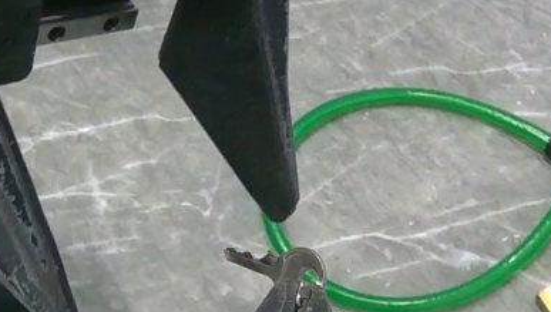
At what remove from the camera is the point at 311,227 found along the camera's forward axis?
1.489ft

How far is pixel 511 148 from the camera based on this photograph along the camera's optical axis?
464 millimetres

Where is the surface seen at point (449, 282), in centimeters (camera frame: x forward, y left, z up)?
(41.7, -12.1, -8.8)

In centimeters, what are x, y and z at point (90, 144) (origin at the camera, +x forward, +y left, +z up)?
(52.2, 15.1, 0.8)

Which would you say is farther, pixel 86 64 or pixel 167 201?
pixel 86 64

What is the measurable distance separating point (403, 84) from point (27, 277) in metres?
0.41

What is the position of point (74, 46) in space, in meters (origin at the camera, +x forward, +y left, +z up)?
(0.579, 0.178, 0.096)

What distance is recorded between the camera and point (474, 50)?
51.6cm

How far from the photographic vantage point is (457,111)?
0.49 meters

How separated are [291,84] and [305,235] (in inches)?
5.42

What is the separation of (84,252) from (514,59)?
375 millimetres

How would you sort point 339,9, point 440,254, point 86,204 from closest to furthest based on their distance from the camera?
point 440,254 → point 86,204 → point 339,9

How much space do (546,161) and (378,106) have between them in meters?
0.14

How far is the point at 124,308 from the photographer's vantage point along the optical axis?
0.44 metres

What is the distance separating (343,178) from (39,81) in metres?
0.29

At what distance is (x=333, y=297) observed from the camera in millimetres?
416

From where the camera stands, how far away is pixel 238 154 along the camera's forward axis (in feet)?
0.69

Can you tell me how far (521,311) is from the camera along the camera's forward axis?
15.69 inches

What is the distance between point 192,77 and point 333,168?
10.75 inches

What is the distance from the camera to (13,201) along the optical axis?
14.0cm

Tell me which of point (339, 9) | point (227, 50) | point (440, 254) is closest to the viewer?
point (227, 50)

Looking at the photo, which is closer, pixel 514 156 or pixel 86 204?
pixel 514 156
